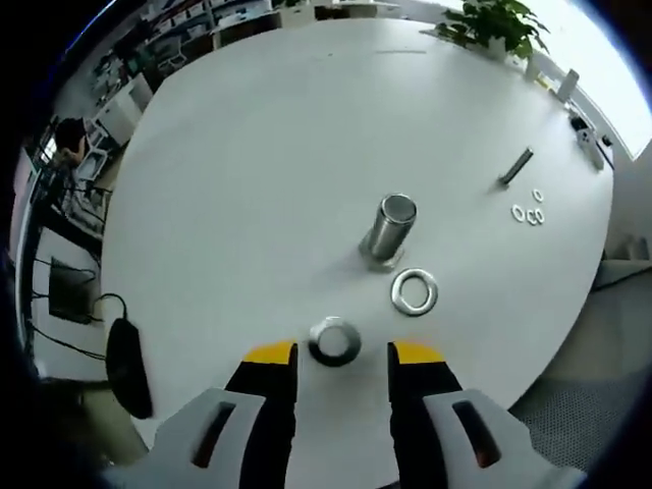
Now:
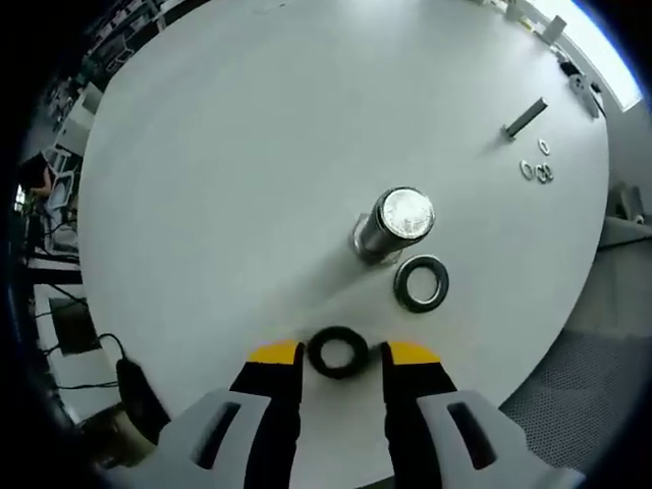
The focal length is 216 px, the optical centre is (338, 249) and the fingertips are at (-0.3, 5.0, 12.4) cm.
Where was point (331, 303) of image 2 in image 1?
[337, 298]
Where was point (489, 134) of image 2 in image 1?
[485, 183]
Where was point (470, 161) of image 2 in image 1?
[465, 203]
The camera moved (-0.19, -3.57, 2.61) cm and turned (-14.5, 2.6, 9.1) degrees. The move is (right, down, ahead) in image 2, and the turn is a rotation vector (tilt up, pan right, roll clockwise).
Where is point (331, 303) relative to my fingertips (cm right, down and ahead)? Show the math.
In image 1: (337, 298)
Lens distortion: small
With the camera's turn undone = (337, 298) rotated by (14.5, -2.6, -9.1) degrees = (331, 243)
Shift in y = 243 - 303 = -60 px
Pixels from centre = 243 - 249 = -6 px
Depth = (focal length · move down - pixels from centre · move ahead) / shift = (216 · (-3.57) - (-6) · 2.61) / (-60) = (-771.12 - (-15.66)) / (-60) = -755.46 / (-60) = 12.6 cm
Right of the camera = (x - centre x) · depth / focal length = (331 - 338) · 12.6 / 216 = -0.4 cm
Down from the camera = (y - centre y) · depth / focal length = (303 - 249) · 12.6 / 216 = 3.1 cm
Offset = (right, down, depth) - fingertips = (-0.4, 3.1, 12.6) - (-0.3, 5.0, 12.4) = (-0.1, -1.9, 0.2) cm
Would closing now pinch that exact spot? no
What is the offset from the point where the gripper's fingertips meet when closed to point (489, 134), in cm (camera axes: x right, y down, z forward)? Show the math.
In image 1: (485, 183)
Lens distortion: too large to triangulate
Depth by eye ≈ 13.4 cm
Right of the camera ≈ 13.2 cm
Down from the camera ≈ -9.9 cm
Offset = (right, down, depth) - fingertips = (13.2, -9.9, 13.4) - (-0.3, 5.0, 12.4) = (13.5, -14.9, 1.0) cm
Would closing now pinch that exact spot? no
